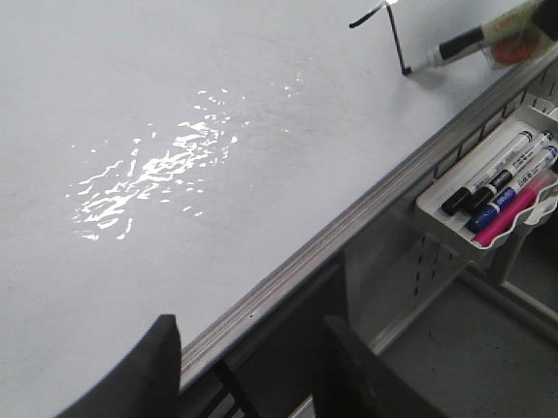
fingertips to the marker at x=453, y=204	44.6 cm
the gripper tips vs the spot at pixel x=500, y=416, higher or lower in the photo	higher
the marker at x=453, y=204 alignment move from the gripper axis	22.1 cm to the right, then 9.6 cm down
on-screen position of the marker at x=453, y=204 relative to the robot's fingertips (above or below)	above
